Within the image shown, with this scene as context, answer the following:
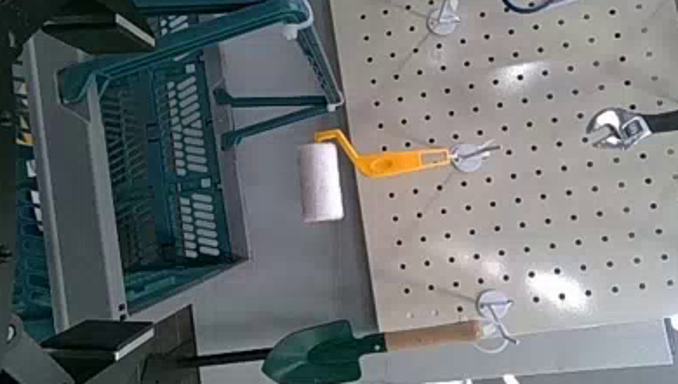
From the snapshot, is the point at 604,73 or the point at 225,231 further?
the point at 604,73

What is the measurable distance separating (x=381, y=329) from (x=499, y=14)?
40.9 centimetres

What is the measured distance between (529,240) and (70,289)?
43.5cm

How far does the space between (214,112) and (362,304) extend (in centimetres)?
30.2

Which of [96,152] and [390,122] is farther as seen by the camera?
[390,122]

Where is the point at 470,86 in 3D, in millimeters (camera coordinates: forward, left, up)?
(460, -161, 131)

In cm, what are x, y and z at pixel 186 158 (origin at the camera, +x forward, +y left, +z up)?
(37.4, 15.2, 3.3)

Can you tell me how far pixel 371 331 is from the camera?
49.1 centimetres

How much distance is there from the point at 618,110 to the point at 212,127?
38.5 cm

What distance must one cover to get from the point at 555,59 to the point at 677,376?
420 millimetres

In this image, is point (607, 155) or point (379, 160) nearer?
point (379, 160)

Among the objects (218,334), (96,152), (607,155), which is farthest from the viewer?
(218,334)

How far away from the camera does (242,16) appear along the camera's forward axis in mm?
169

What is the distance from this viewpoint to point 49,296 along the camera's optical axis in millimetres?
189

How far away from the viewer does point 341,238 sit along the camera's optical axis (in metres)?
0.502

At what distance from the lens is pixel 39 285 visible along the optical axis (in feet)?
0.636

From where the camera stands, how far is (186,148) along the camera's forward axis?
0.375 metres

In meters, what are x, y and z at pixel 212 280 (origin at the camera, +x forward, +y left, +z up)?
(0.283, 0.095, -0.067)

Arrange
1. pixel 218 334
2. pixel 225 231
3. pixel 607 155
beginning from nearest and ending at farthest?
pixel 225 231
pixel 607 155
pixel 218 334

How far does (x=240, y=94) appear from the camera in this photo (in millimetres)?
532

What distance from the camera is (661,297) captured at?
418 millimetres

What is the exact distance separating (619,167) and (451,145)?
0.191 metres

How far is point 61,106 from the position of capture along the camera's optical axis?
17.7 cm
